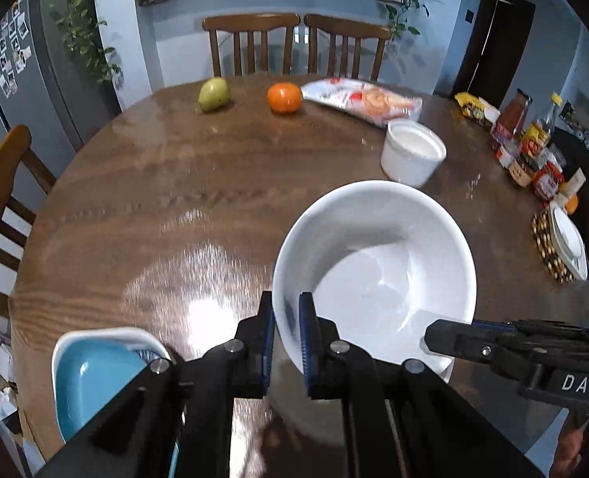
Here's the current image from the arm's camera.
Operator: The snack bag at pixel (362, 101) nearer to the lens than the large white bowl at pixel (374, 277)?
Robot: no
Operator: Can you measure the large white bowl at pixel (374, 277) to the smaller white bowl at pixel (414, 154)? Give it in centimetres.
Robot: 17.1 centimetres
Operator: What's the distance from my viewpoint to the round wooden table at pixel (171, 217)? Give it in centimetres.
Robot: 24.2 centimetres
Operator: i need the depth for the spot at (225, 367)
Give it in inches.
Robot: 2.6 inches
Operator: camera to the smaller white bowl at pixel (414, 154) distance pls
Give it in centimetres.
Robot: 23.9 centimetres
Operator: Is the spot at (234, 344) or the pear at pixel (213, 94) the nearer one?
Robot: the spot at (234, 344)
